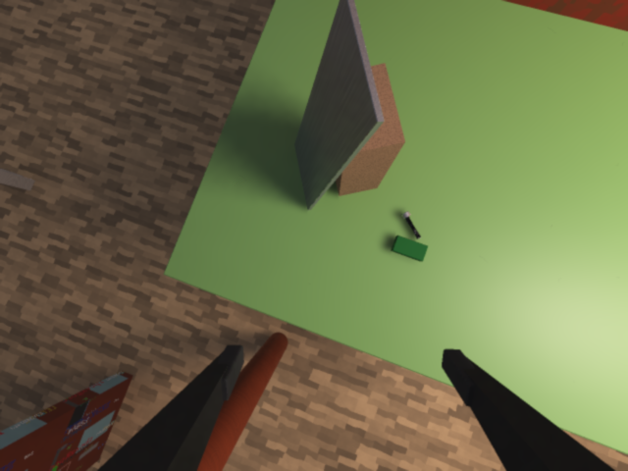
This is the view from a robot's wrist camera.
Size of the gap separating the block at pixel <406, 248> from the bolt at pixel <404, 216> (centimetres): 0.5 cm
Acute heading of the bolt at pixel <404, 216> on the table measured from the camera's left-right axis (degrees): 63°
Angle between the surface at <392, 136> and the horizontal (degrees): 0°
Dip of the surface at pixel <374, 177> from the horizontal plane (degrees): 90°
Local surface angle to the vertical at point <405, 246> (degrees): 90°
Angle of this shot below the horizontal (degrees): 83°
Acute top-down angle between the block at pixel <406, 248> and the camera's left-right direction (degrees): 21°
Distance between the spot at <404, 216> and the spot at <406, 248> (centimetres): 4.7 cm
